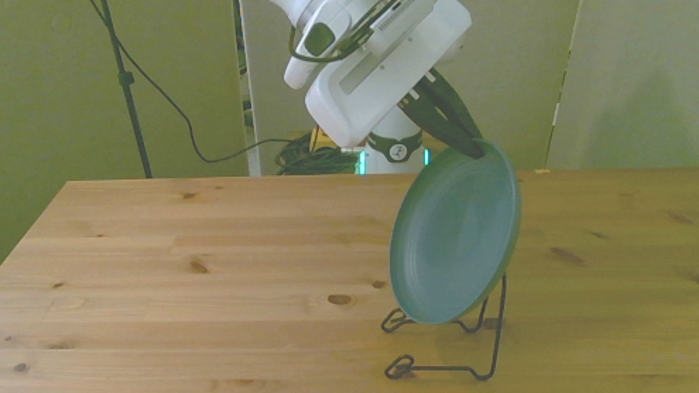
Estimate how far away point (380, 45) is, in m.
0.541
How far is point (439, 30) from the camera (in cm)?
55.6
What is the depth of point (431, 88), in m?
0.553
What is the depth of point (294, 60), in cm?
51.0
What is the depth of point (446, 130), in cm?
55.0
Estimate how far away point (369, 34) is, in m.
0.525
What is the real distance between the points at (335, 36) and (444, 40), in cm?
12.2
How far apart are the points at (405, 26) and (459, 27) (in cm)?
5.9
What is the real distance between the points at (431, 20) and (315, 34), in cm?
13.1
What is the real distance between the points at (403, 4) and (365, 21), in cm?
5.6
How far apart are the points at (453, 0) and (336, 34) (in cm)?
14.5
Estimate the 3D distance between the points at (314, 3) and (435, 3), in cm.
13.3
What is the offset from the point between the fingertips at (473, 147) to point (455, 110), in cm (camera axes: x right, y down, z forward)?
-2.2, -3.6, -1.2
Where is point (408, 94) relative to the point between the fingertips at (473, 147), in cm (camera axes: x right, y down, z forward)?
-7.1, -5.1, -2.2
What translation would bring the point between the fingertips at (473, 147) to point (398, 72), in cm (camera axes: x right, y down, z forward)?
-8.2, -7.0, -2.9
